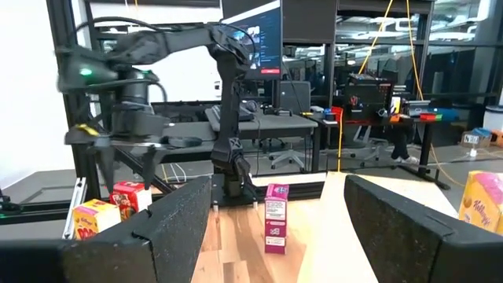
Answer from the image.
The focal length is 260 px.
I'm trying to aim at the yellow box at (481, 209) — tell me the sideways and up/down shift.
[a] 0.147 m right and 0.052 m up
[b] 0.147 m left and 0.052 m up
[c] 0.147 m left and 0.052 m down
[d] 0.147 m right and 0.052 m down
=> [d]
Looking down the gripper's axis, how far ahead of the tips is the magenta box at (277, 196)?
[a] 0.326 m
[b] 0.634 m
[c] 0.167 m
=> [a]
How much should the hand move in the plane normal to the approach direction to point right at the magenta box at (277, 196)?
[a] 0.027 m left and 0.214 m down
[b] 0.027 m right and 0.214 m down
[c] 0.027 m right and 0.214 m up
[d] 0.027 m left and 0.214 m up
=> [b]
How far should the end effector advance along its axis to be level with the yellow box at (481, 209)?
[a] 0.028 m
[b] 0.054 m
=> [b]
